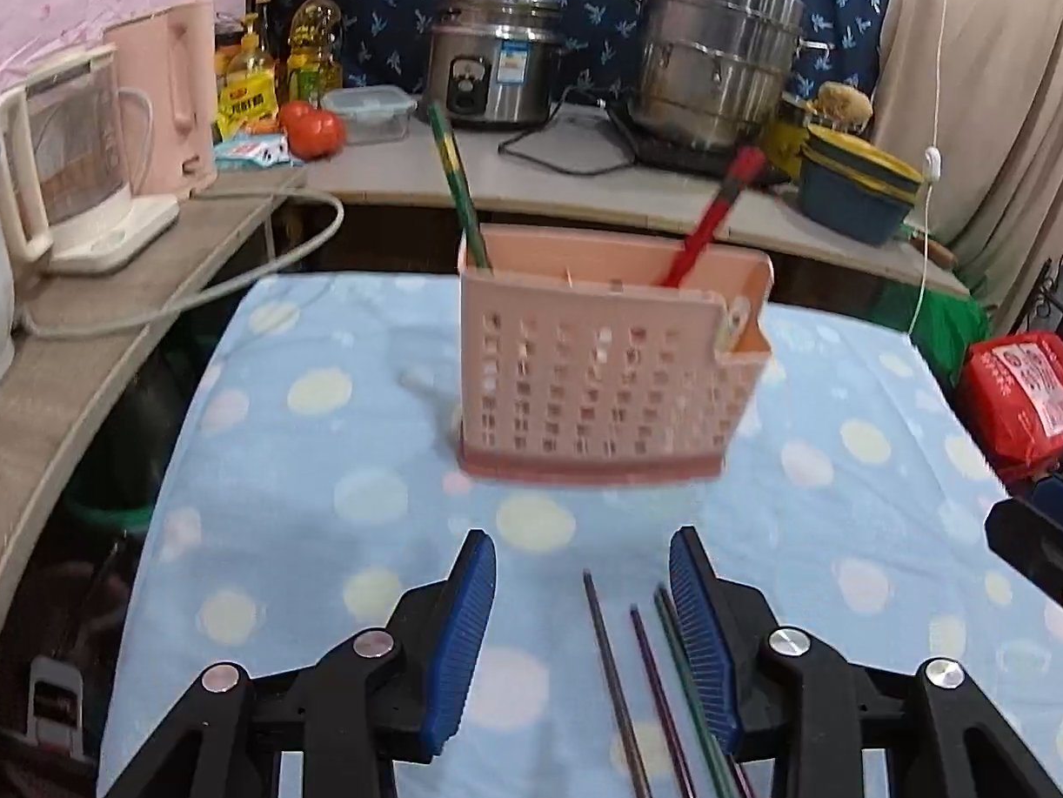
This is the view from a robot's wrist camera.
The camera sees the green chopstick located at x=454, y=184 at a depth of 267 mm.
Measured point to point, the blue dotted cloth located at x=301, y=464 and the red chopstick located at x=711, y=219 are 305 mm apart.
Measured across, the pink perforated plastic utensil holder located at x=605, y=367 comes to 178 mm.
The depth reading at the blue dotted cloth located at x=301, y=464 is 325 mm.
